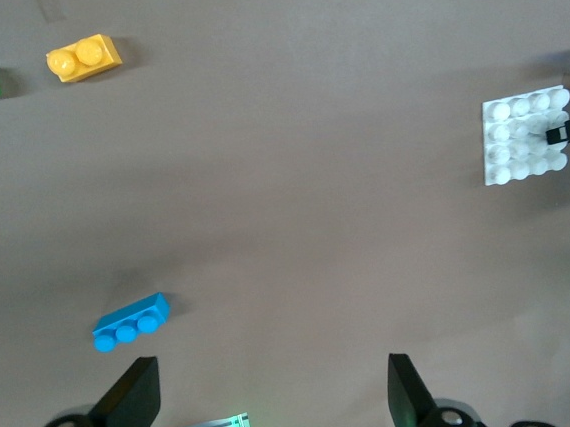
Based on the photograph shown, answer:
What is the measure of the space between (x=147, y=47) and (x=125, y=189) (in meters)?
0.182

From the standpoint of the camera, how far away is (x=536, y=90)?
0.558 meters

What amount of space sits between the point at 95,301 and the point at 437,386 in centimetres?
61.4

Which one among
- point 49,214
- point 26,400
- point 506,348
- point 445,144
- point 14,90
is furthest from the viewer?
point 506,348

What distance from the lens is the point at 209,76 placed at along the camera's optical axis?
49.3cm

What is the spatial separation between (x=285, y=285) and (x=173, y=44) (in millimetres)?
367

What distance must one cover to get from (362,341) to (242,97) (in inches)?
17.35

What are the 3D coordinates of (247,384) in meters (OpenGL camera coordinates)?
(-0.063, -0.288, -0.650)

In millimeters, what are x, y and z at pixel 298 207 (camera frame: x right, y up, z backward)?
(20, 8, -563)

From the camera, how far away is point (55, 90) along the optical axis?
47.5 centimetres

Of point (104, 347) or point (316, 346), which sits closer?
point (104, 347)

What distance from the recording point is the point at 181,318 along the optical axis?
0.594 meters

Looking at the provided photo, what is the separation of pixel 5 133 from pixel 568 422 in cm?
114.3

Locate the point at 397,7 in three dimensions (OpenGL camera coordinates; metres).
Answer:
(0.146, 0.268, -0.496)

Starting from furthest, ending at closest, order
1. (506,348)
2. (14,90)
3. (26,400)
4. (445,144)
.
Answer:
(506,348) → (26,400) → (445,144) → (14,90)

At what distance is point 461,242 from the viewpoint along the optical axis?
621 millimetres

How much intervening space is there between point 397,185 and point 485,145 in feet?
0.488

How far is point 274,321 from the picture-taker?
0.618 metres

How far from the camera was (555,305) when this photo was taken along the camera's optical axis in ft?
2.278

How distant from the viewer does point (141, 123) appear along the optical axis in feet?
1.638

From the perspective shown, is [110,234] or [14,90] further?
[110,234]

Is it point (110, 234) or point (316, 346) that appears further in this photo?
point (316, 346)

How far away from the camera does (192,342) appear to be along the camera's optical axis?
1.999ft
